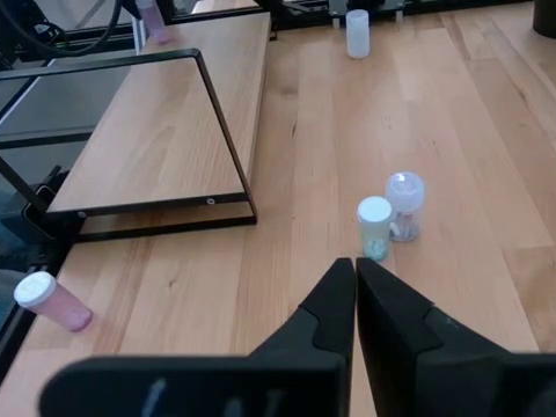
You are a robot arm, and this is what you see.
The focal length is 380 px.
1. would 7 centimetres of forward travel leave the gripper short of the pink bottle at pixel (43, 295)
yes
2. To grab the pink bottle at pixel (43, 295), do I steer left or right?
Left!
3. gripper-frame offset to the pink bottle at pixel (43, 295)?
22.7 centimetres left, 10.7 centimetres down and 14.5 centimetres forward
